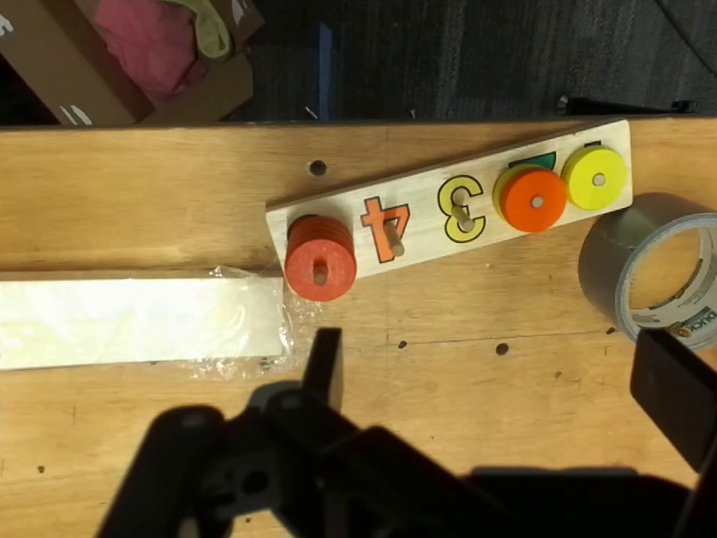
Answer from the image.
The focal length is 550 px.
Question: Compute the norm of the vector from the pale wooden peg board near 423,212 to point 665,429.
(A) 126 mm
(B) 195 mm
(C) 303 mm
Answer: (B) 195 mm

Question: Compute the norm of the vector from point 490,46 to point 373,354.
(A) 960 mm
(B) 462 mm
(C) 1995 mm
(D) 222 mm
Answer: (A) 960 mm

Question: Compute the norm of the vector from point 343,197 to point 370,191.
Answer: 16 mm

